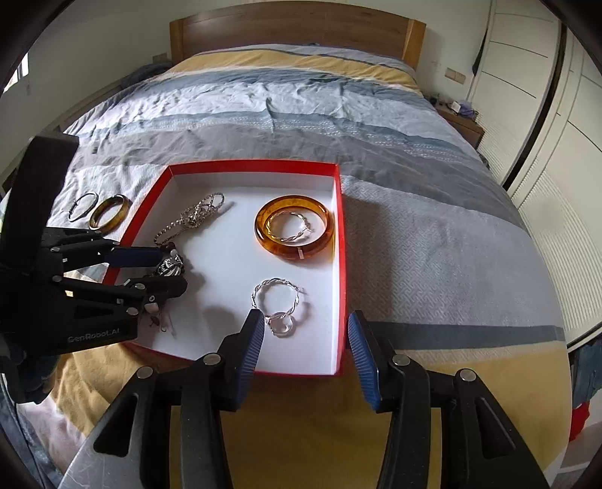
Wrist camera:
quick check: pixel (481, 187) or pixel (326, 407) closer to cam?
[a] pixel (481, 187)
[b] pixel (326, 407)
b

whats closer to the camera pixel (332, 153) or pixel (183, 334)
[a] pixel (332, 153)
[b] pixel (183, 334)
b

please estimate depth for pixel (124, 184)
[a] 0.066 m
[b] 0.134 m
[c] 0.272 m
c

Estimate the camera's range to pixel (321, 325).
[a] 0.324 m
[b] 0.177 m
b

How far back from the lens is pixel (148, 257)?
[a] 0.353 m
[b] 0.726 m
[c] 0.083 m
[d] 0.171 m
d

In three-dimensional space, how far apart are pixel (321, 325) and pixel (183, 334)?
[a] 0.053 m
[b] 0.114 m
b

